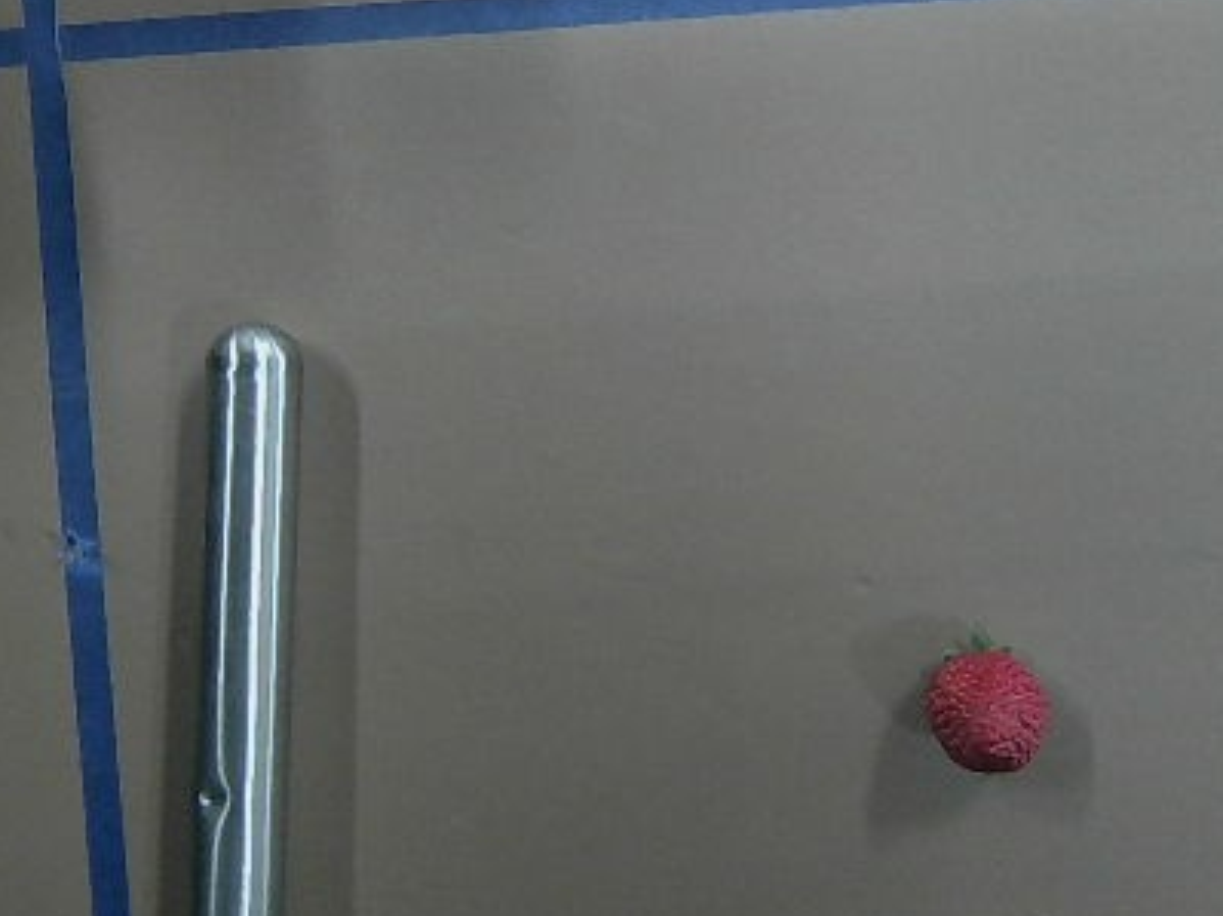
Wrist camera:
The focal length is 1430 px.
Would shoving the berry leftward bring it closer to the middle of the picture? yes
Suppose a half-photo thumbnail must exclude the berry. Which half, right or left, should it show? left
